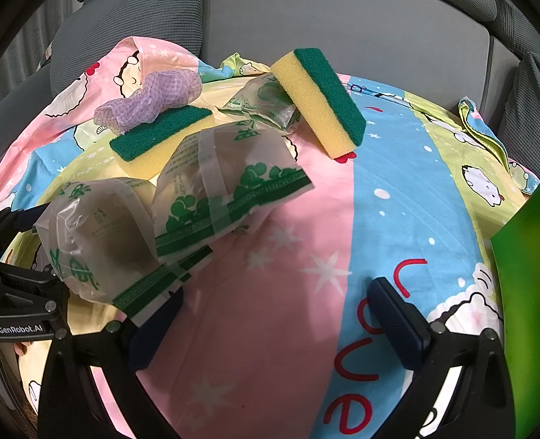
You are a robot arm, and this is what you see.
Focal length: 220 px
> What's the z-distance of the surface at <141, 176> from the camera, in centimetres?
15.5
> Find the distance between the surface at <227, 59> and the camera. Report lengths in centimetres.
43.3
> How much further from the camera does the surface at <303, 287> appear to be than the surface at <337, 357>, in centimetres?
2.3
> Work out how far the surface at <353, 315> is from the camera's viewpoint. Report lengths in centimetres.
9.6
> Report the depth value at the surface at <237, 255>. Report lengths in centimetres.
11.8
